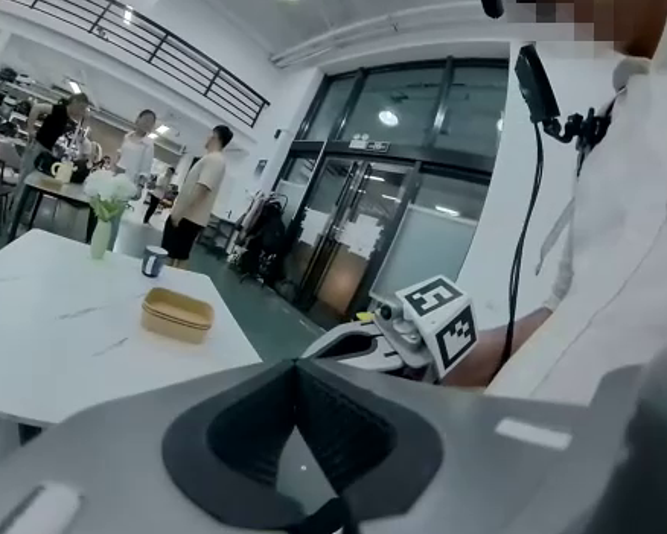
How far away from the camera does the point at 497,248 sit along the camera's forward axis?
199.0cm

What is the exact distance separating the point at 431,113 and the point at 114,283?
12.316 feet

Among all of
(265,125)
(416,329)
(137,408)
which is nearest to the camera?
(137,408)

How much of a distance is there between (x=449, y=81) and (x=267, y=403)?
4.08 metres

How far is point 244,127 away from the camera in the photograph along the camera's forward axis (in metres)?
3.96

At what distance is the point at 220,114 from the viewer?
11.568ft

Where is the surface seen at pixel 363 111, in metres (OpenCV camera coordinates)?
(0.573, -2.576, 3.393)

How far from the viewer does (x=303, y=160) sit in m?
3.92

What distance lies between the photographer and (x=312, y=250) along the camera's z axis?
11.411 feet

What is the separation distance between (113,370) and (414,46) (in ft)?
14.74

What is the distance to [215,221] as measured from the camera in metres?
4.17

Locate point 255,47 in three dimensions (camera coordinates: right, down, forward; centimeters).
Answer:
(-143.2, -449.0, 332.4)

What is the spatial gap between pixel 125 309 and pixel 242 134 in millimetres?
4802

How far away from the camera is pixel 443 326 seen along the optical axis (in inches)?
8.34

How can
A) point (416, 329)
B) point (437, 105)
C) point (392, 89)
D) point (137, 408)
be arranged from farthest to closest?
point (392, 89) > point (437, 105) > point (416, 329) > point (137, 408)

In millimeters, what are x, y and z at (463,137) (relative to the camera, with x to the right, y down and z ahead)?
(1685, -1569, 2509)

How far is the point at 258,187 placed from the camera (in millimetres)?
3891

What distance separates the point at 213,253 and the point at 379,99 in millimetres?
4041

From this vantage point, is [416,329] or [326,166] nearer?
[416,329]

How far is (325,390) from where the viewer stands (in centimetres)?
8.8

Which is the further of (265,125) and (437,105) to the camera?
(265,125)

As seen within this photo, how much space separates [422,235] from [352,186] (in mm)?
1249

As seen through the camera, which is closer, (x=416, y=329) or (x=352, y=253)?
(x=416, y=329)
